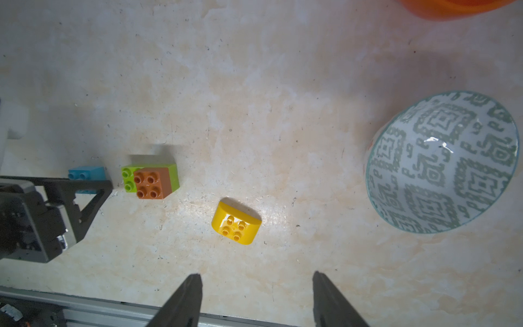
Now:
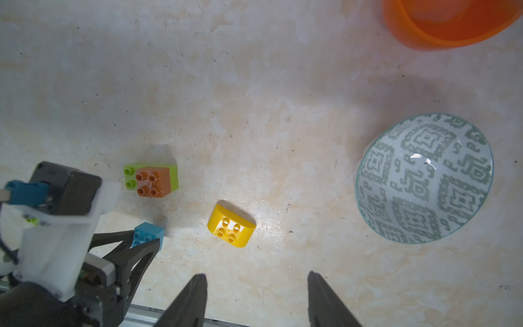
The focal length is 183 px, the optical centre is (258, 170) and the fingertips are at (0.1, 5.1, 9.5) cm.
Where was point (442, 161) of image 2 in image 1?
[459, 143]
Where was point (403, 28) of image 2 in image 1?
out of view
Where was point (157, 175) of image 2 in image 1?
[156, 176]
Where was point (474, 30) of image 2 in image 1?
out of view
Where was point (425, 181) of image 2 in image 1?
[440, 166]
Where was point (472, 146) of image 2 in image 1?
[495, 125]
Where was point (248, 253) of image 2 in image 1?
[255, 249]
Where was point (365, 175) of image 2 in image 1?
[375, 163]
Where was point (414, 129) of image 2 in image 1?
[429, 110]
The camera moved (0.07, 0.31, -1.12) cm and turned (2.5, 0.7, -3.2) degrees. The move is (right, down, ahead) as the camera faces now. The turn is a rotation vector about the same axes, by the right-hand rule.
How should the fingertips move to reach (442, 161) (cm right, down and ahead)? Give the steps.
Same point in image 1: (459, 143)
Lens distortion: small
Corrected for the turn = (459, 143) rotated by (-2.5, -0.7, 3.2) degrees = (454, 162)
Shift in x = 454 - 442 = 12 px
Pixels from centre = 454 - 258 = 196 px
Depth = (focal length * move right - pixels from centre * move ahead) / shift = (183 * 0.07 - 196 * (-1.12)) / 12 = (12.81 - (-219.52)) / 12 = 232.33 / 12 = 19.4 cm
Right of the camera = (x - centre x) * depth / focal length = (442 - 258) * 19.4 / 183 = 19.5 cm
Down from the camera = (y - centre y) * depth / focal length = (161 - 170) * 19.4 / 183 = -1.0 cm
From the fingertips = (right, down, depth) - fingertips = (19.5, -1.0, 19.4) - (0.1, 5.1, 9.5) = (19.4, -6.1, 9.9) cm
Would closing now pinch that exact spot? no
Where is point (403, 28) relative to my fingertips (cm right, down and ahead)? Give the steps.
Same point in image 1: out of view, so can't triangulate
Depth by eye: about 15.5 cm
Right of the camera: about 12.3 cm
Down from the camera: about -11.2 cm
From the fingertips = (right, down, depth) - fingertips = (12.3, -11.2, 15.5) - (0.1, 5.1, 9.5) = (12.2, -16.3, 6.0) cm
Would closing now pinch that exact spot? no
